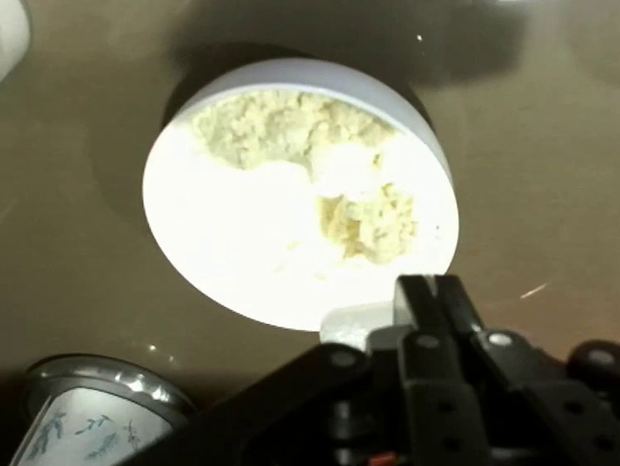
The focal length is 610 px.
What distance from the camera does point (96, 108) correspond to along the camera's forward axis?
373 millimetres

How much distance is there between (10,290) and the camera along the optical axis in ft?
1.640

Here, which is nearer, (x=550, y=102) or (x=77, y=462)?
(x=550, y=102)

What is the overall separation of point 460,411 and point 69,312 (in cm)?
47.0

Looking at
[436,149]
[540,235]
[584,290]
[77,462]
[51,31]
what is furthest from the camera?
[77,462]

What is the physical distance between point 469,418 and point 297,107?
0.219 m

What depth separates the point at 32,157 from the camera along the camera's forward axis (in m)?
0.406

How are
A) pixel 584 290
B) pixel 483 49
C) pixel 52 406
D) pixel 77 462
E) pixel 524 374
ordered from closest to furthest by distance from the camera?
pixel 524 374 < pixel 483 49 < pixel 584 290 < pixel 77 462 < pixel 52 406

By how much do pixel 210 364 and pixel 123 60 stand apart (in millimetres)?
278

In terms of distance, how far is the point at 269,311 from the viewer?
0.364m

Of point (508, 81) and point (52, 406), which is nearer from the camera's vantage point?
point (508, 81)

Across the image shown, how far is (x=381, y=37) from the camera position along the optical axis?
1.041ft

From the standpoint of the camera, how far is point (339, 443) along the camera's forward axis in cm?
12.1

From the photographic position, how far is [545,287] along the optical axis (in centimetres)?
41.2

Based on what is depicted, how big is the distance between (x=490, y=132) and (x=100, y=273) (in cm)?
30.4

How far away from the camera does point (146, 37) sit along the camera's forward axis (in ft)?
1.109

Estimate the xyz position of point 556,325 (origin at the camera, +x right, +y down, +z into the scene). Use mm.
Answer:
(178, 67, 434)

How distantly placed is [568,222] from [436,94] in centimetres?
12.2

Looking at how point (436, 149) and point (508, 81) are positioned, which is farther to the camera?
point (508, 81)

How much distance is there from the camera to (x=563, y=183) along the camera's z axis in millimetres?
357

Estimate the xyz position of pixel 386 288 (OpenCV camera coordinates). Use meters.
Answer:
(0.043, 0.031, 0.340)

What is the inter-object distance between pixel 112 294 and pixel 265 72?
0.896 feet

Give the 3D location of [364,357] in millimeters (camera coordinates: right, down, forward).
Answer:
(11, 25, 120)
